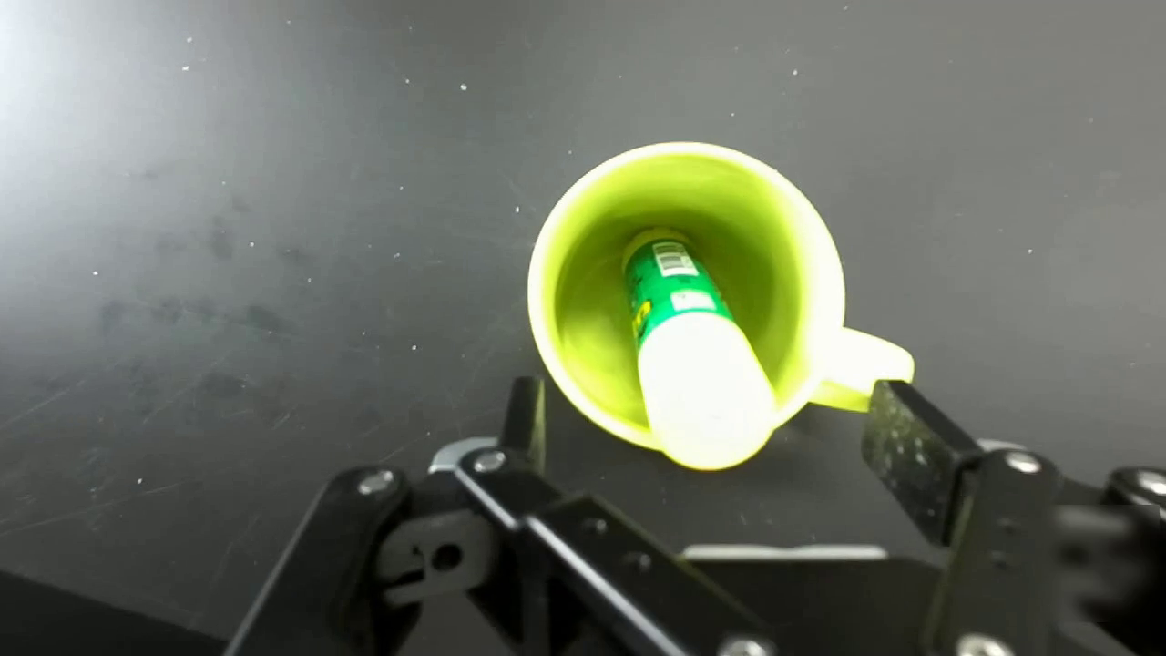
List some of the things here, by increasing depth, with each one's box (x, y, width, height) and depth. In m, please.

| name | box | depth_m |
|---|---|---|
| green glue stick | [624, 229, 154, 241] | 0.161 |
| yellow-green mug | [527, 143, 387, 306] | 0.210 |

